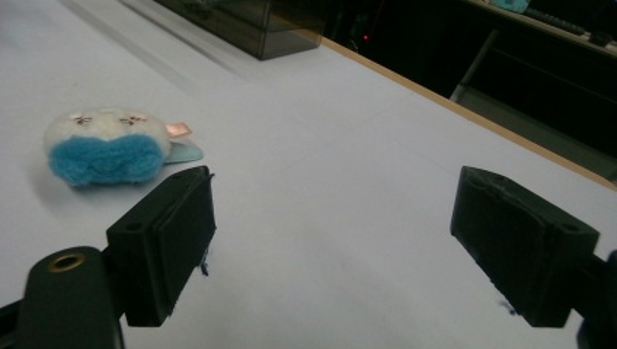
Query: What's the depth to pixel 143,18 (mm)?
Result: approx. 389 mm
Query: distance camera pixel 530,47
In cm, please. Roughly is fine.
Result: approx. 132 cm
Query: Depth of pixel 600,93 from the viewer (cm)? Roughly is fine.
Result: approx. 127 cm
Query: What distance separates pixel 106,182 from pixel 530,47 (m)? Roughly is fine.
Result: approx. 1.64 m
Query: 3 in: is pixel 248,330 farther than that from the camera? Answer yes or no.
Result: yes
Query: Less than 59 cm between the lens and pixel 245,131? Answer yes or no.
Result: yes
